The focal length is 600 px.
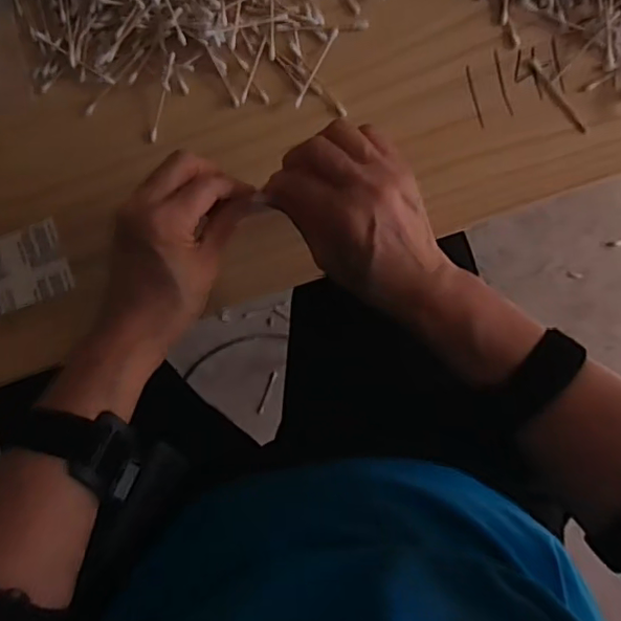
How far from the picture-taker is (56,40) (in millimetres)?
408

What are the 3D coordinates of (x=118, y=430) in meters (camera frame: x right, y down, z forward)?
(-0.106, 0.063, 0.327)

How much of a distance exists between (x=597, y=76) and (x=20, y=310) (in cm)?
47.9

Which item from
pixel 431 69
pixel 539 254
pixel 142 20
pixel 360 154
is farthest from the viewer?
pixel 539 254

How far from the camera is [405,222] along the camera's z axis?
0.343 m

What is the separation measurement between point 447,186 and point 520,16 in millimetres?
141

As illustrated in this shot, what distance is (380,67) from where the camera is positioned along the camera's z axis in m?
0.448

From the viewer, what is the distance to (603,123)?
46.9cm

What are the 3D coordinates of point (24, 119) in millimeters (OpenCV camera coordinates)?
(-226, -150, 423)

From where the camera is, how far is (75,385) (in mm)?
328

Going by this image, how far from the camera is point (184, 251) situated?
334mm

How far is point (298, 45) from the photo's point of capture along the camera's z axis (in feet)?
1.436

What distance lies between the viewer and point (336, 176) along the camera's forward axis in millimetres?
334

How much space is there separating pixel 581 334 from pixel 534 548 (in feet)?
2.142

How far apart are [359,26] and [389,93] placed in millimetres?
57

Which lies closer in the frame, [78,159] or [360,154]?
[360,154]

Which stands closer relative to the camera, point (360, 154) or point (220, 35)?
point (360, 154)

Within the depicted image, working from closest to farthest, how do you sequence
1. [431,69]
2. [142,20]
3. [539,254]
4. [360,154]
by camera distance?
[360,154], [142,20], [431,69], [539,254]

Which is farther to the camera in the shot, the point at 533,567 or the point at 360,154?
the point at 533,567

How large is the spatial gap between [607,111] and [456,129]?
11.0cm

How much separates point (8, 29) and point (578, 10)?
44.1 cm

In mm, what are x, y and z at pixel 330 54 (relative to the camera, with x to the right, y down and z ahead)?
(15, -199, 442)

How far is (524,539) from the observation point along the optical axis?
1.386 ft
